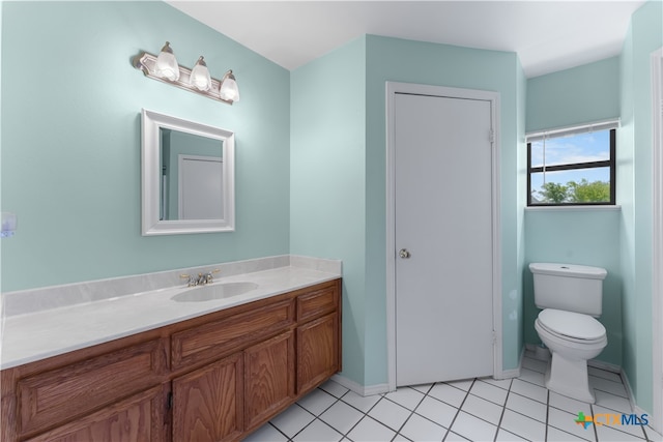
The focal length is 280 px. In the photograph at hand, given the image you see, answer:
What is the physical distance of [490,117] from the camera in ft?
6.86

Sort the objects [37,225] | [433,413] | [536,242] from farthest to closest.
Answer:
[536,242]
[433,413]
[37,225]

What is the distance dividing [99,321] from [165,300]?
0.30 meters

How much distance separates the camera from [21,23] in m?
1.17

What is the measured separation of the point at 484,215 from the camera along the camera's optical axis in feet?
6.83

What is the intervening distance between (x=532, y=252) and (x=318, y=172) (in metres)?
2.05

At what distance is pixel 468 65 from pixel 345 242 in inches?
62.9

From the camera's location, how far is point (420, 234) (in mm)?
2002

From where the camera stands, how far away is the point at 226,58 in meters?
1.93

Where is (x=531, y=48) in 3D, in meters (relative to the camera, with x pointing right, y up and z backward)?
(1.50, 1.30, -2.09)

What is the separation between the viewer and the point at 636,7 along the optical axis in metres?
1.70

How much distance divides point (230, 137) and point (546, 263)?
2.79 metres

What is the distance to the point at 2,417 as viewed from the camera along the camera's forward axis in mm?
796

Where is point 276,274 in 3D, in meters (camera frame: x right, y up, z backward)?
(-0.40, -0.39, -2.03)

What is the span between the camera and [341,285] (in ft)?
6.70

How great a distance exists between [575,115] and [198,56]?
9.83 feet

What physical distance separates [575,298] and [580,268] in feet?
0.81

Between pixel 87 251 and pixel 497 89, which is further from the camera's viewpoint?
pixel 497 89

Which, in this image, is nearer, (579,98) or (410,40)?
(410,40)

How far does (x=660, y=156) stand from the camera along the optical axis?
1552 millimetres

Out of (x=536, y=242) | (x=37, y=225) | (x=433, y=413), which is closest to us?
(x=37, y=225)

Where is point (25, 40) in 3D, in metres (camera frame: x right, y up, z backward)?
(-1.29, 0.76, -1.18)

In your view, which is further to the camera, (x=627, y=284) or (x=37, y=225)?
(x=627, y=284)
